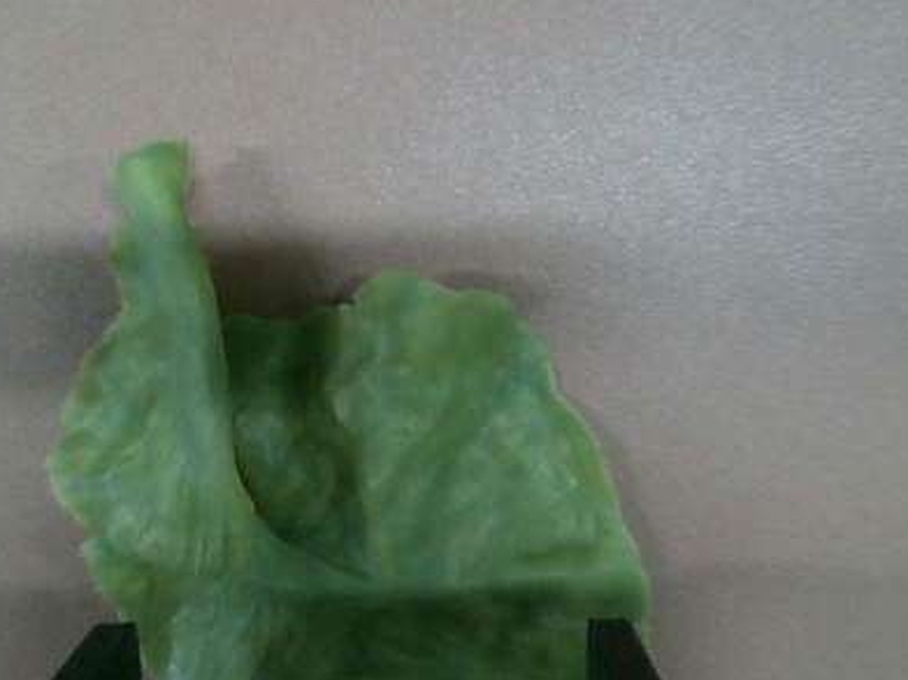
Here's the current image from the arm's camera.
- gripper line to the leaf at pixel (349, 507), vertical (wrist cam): Up by 1.0 inches
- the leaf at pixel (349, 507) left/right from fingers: Left by 0.1 inches
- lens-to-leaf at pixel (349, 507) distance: 6.4 inches
